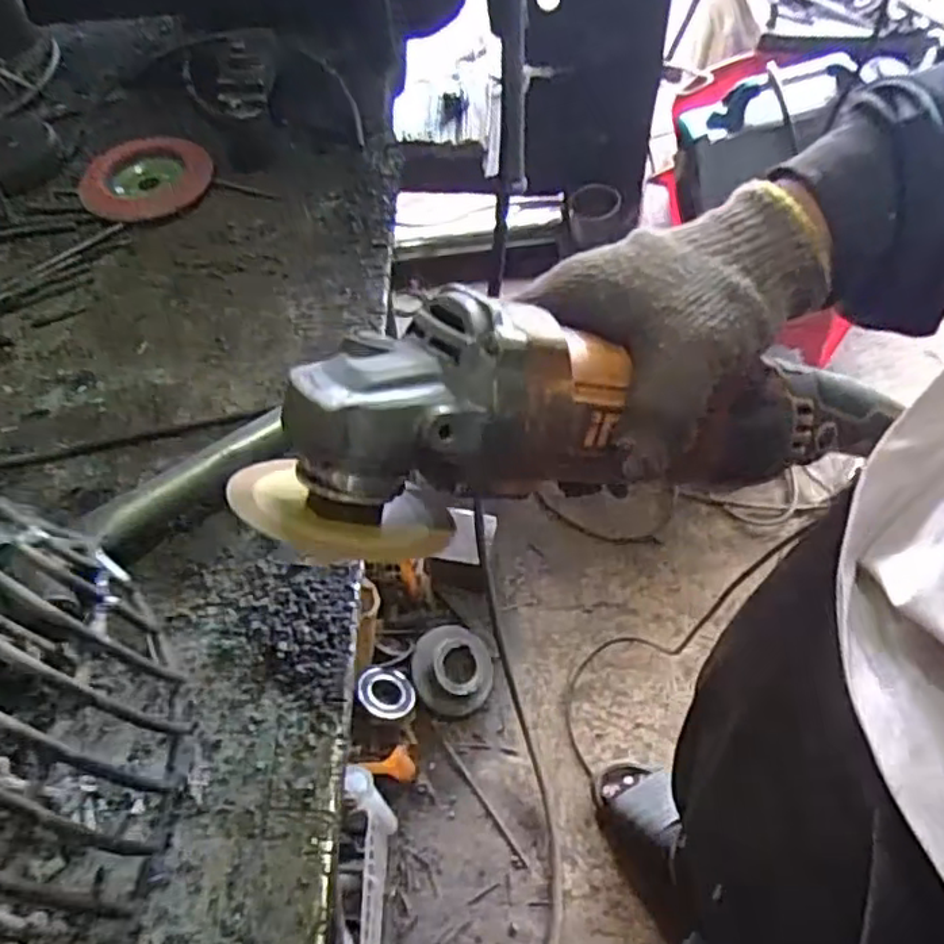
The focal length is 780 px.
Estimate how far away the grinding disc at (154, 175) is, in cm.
58.1
